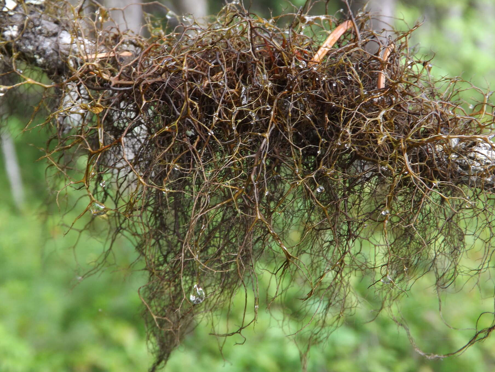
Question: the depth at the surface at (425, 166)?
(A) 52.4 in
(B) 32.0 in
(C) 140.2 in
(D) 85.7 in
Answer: (A) 52.4 in

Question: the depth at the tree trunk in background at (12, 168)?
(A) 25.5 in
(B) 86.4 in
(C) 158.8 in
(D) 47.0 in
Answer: (C) 158.8 in

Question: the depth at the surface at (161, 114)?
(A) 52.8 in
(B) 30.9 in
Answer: (A) 52.8 in

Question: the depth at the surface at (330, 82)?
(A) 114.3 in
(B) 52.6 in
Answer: (B) 52.6 in

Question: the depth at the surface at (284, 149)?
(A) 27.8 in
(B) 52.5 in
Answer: (B) 52.5 in

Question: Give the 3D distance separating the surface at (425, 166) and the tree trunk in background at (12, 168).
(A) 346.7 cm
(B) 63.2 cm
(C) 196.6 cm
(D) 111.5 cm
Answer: (A) 346.7 cm

